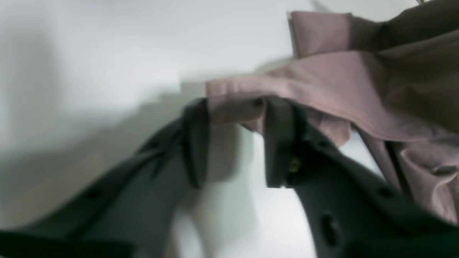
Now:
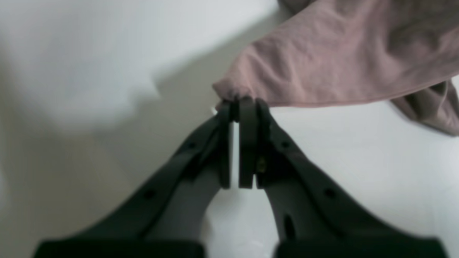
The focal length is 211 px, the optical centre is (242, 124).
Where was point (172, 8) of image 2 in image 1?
out of view
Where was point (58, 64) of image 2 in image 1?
out of view
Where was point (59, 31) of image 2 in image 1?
out of view
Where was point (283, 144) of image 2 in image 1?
on the gripper
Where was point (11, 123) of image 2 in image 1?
out of view
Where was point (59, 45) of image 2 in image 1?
out of view
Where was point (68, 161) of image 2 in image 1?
out of view
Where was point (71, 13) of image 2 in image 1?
out of view
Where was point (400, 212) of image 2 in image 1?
out of view
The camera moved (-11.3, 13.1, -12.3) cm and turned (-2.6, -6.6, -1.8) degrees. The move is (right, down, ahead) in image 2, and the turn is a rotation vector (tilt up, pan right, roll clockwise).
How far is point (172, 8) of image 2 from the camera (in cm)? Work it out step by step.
Same point in image 1: out of view, so can't triangulate
Depth ≈ 17.5 cm
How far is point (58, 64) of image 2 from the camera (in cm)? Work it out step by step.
Same point in image 1: out of view, so can't triangulate
Depth ≈ 13.0 cm
